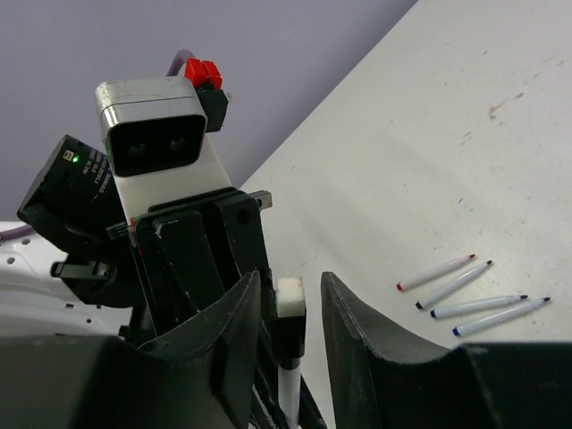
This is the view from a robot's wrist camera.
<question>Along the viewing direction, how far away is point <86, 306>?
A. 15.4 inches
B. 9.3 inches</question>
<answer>A</answer>
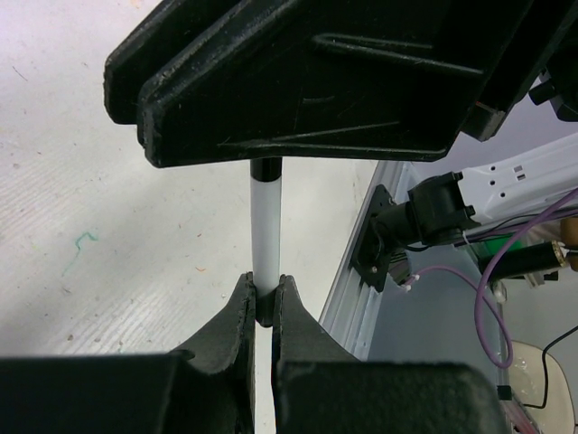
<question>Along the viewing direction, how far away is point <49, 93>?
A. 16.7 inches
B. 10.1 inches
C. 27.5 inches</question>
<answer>B</answer>
